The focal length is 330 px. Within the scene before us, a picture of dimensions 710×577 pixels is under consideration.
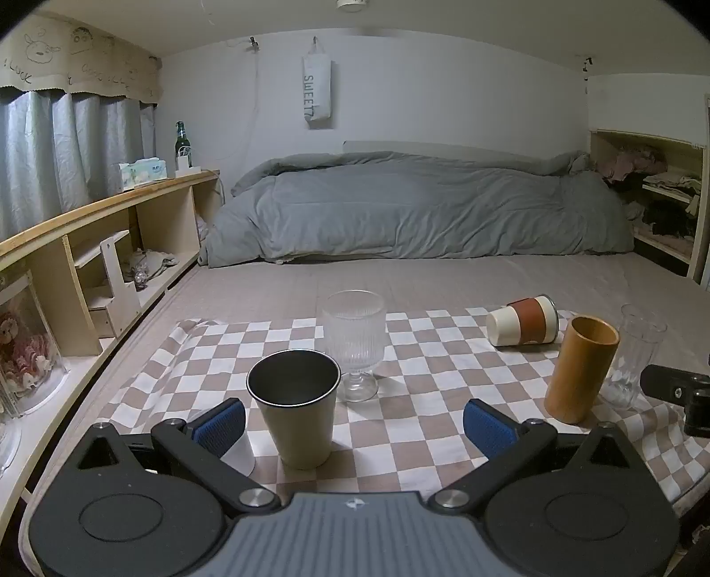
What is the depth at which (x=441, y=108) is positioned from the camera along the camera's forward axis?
4.050 feet

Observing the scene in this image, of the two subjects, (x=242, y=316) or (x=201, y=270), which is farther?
(x=201, y=270)

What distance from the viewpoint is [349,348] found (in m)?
0.367

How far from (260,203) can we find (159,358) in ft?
2.329

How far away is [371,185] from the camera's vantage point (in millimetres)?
1145

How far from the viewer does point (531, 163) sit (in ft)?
4.325

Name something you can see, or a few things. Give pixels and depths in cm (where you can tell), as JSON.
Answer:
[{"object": "brown sleeve", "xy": [524, 321], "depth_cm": 46.1}, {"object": "bamboo cup", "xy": [580, 369], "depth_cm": 30.8}, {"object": "gray duvet", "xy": [413, 207], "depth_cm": 111.1}, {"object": "clear glass mug", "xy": [636, 355]}, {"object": "ribbed stemmed glass", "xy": [354, 344]}, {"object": "checkered cloth", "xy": [426, 400], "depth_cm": 40.1}]

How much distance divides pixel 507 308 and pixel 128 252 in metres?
1.188

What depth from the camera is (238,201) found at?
1.058 m

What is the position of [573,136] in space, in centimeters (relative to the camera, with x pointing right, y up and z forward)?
(120.0, 101.9, 129.5)

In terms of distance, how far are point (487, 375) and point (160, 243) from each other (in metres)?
1.174

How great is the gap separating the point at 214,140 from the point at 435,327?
4.223 feet

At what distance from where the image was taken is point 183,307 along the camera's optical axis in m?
0.768

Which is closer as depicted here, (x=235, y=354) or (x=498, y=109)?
(x=235, y=354)

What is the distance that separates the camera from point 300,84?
113.5 centimetres

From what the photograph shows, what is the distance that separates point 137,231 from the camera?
1031 mm

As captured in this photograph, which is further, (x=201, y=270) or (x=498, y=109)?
(x=498, y=109)

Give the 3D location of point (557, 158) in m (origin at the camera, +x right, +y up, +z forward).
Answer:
(1.053, 0.853, 1.325)
